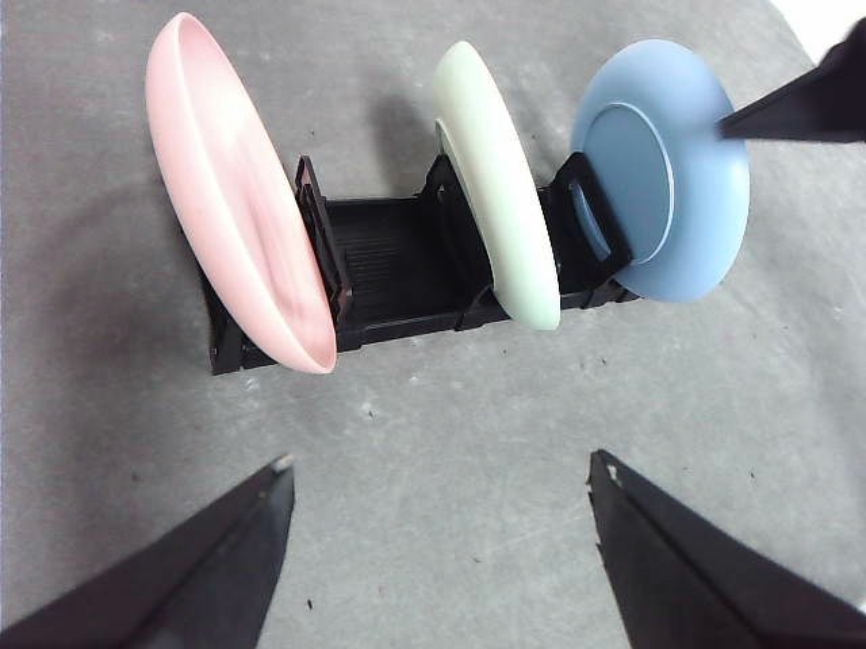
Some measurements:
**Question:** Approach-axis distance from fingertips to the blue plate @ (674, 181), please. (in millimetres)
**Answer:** 313 mm

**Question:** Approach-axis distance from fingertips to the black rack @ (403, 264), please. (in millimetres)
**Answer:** 366 mm

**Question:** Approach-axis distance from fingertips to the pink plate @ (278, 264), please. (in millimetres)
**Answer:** 271 mm

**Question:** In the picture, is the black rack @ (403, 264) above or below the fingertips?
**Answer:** above

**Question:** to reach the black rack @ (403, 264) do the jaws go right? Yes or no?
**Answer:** no

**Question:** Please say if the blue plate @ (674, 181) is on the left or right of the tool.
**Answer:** right

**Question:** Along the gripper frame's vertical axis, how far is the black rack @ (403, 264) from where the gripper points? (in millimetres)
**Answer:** 53 mm down

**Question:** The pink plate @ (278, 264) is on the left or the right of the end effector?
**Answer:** left

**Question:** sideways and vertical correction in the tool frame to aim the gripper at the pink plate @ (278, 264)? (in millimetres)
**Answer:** 105 mm left / 28 mm down

